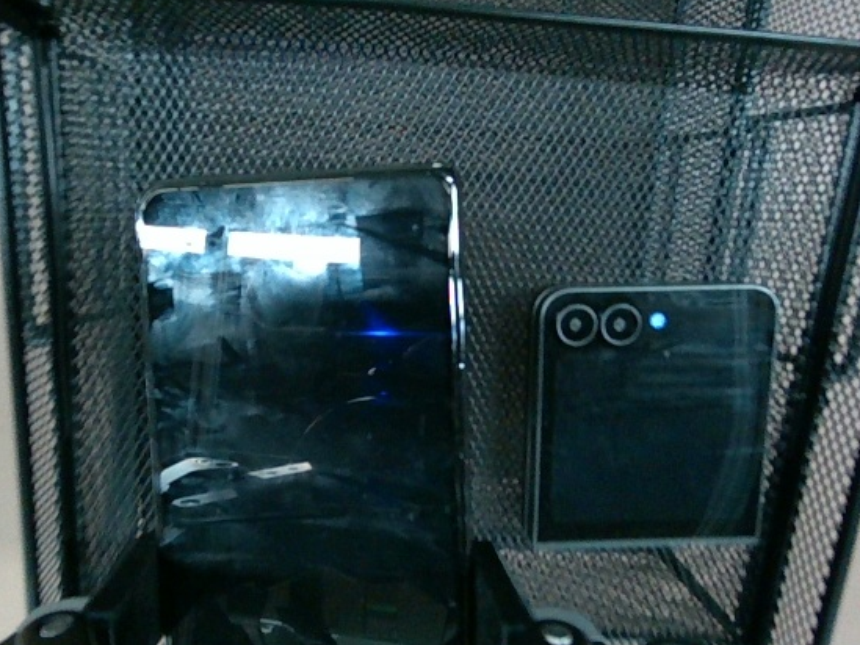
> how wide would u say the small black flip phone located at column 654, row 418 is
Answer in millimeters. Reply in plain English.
Maybe 70 mm.
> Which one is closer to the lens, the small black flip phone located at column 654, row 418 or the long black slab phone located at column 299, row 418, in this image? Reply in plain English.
The long black slab phone sits closer.
